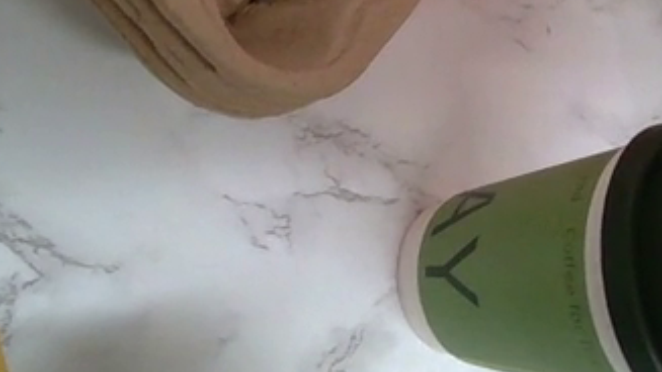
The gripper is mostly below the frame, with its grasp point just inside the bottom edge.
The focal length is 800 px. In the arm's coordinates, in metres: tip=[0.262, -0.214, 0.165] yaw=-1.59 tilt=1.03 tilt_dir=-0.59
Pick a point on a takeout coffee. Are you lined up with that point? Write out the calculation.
Takeout coffee: at (521, 275)
Where the gripper would land if it went straight down: (2, 342)
Gap right in the image ≈ 0.125 m
Gap up in the image ≈ 0.021 m
Image right, in the arm's axes = (cos(yaw), sin(yaw)) = (cos(-1.59), sin(-1.59)) = (-0.019, -1.000)
Image up, in the arm's axes = (-sin(yaw), cos(yaw)) = (1.000, -0.019)
Move = gap right × image right + gap up × image up = 0.125 × (-0.019, -1.000) + 0.021 × (1.000, -0.019) = (0.019, -0.125) m
Goal = tip + move = (0.262, -0.214) + (0.019, -0.125) = (0.281, -0.339) m
Length of the move = √(0.019² + (-0.125)²) = 0.126 m
Lined up (within 0.02 m)? 0.126 ≥ 0.02, so no
